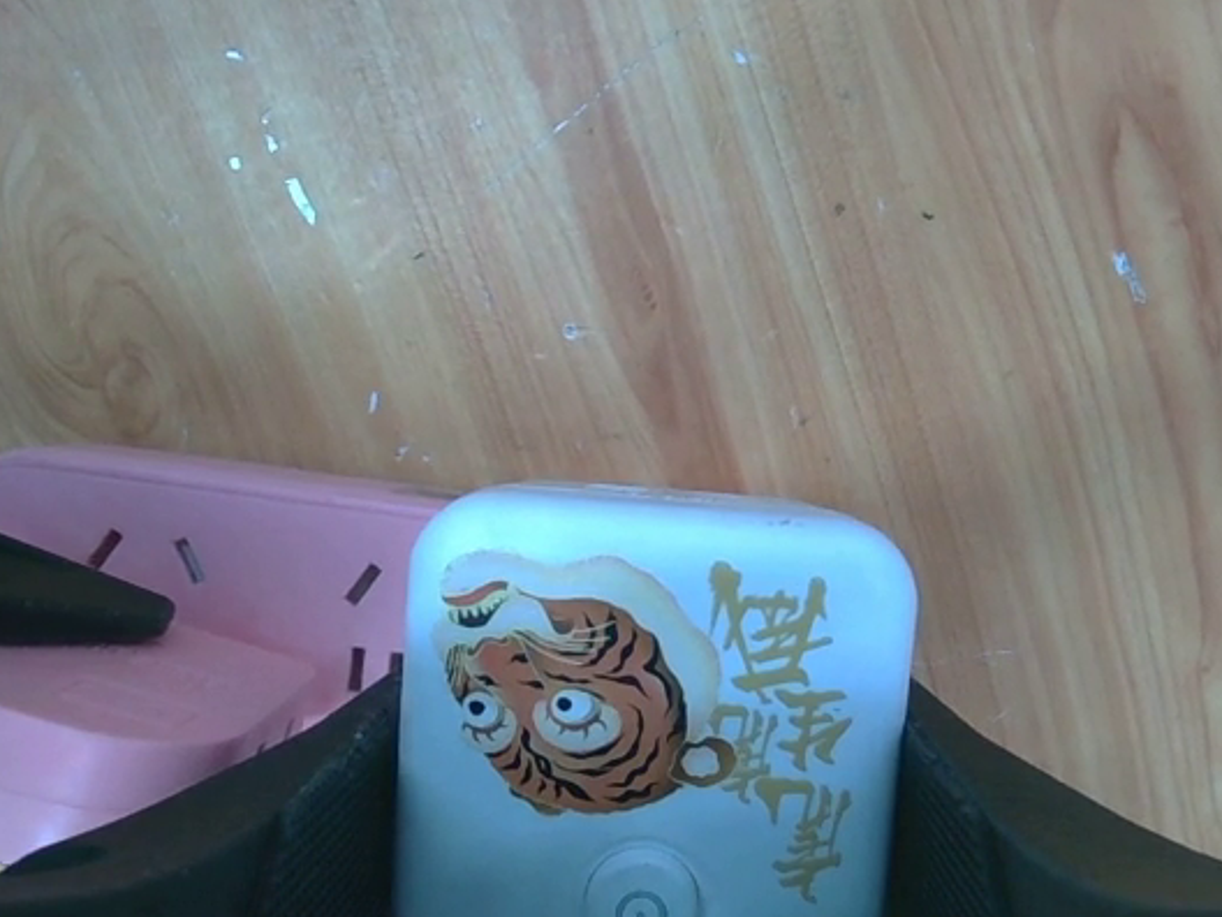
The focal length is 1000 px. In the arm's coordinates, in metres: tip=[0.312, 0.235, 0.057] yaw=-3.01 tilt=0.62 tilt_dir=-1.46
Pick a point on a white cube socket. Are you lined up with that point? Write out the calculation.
White cube socket: at (653, 686)
Going straight down, the gripper lands at: (657, 674)
Error right in the image ≈ 0.002 m
Error up in the image ≈ 0.014 m
Image right, in the arm's axes = (cos(yaw), sin(yaw)) = (cos(-3.01), sin(-3.01)) = (-0.991, -0.131)
Image up, in the arm's axes = (-sin(yaw), cos(yaw)) = (0.131, -0.991)
Move = error right × image right + error up × image up = 0.002 × (-0.991, -0.131) + 0.014 × (0.131, -0.991) = (0.000, -0.014) m
New position = tip + move = (0.312, 0.235) + (0.000, -0.014) = (0.312, 0.221) m
Distance to move = √(0.000² + (-0.014)²) = 0.014 m
Lined up (within 0.02 m)? 0.014 < 0.02, so yes
